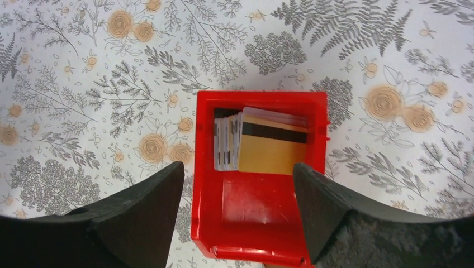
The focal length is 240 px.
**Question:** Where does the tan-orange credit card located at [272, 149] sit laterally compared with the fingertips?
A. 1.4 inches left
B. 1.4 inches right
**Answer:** B. 1.4 inches right

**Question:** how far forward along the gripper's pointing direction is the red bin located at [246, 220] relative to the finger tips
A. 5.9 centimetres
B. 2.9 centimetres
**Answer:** B. 2.9 centimetres

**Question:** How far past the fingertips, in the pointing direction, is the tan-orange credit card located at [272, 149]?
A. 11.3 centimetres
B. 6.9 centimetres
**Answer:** B. 6.9 centimetres

